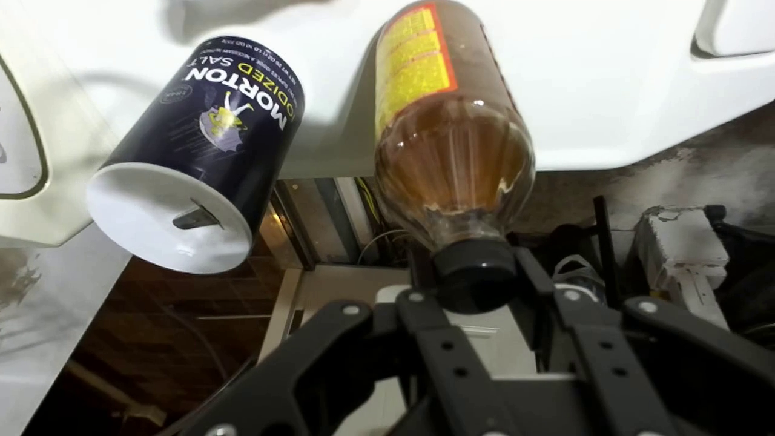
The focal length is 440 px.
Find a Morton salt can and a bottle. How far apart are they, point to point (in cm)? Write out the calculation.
Morton salt can: pixel (178, 189), depth: about 21.4 cm
Bottle: pixel (453, 159), depth: about 16.5 cm
Gap in the image plane: about 12.6 cm
Depth gap = 21.4 - 16.5 = 4.9 cm
Distance = sqrt(gap in the image plane^2 + depth gap^2) = sqrt(12.6^2 + 4.9^2) = 13.5 cm
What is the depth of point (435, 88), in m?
0.177
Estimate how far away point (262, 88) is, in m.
0.268
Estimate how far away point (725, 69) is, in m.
0.304
